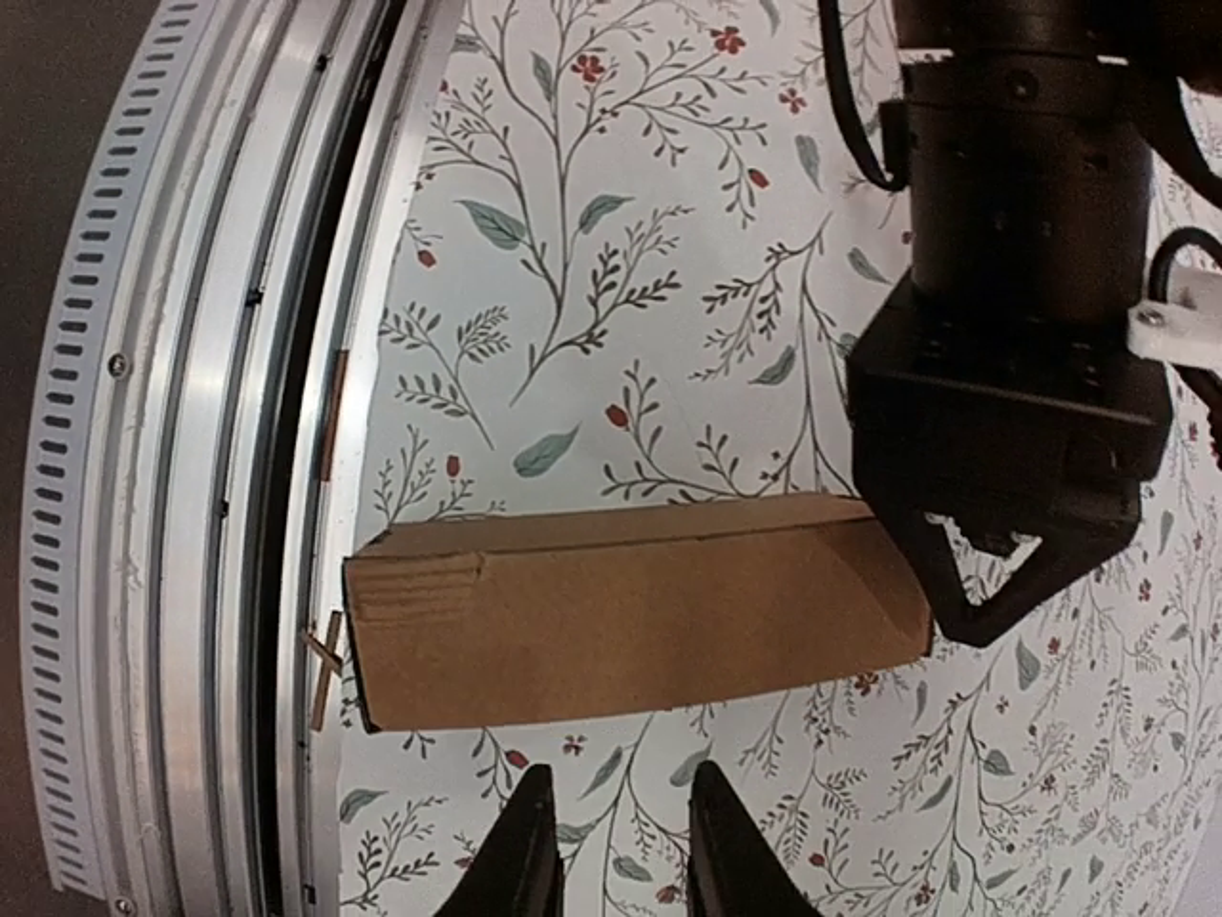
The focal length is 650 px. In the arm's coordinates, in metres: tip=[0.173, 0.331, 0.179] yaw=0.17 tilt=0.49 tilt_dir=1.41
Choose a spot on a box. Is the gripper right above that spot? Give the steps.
Box: pixel (575, 616)
Going straight down, the gripper lands at: (570, 661)
Offset right in the picture ≈ 0.001 m
Offset up in the picture ≈ 0.013 m
Picture right, in the arm's axes = (cos(yaw), sin(yaw)) = (cos(0.17), sin(0.17)) = (0.986, 0.169)
Picture up, in the arm's axes = (-sin(yaw), cos(yaw)) = (-0.169, 0.986)
Move = offset right * picture right + offset up * picture up = 0.001 * (0.986, 0.169) + 0.013 * (-0.169, 0.986) = (-0.001, 0.013) m
Goal = tip + move = (0.173, 0.331) + (-0.001, 0.013) = (0.172, 0.344) m
Length of the move = sqrt((-0.001)^2 + 0.013^2) = 0.013 m
Lined up (within 0.02 m)? 0.013 < 0.02, so yes
